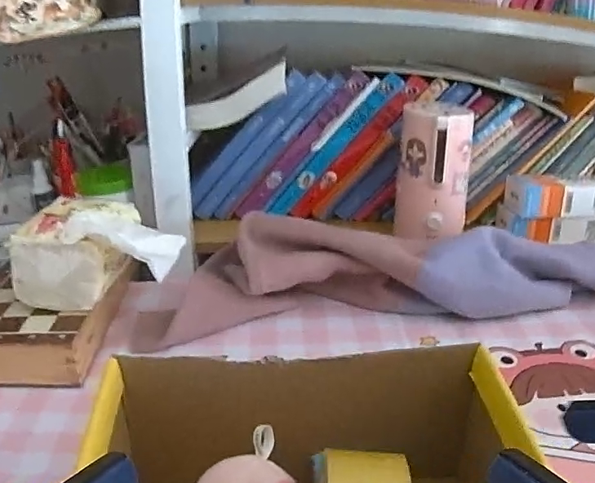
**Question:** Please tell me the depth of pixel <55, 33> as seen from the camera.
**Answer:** 23.7 in

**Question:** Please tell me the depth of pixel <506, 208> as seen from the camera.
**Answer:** 28.7 in

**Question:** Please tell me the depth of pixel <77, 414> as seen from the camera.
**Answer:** 18.9 in

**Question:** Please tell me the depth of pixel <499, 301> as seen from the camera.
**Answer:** 24.3 in

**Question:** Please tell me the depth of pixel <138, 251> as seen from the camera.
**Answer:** 20.5 in

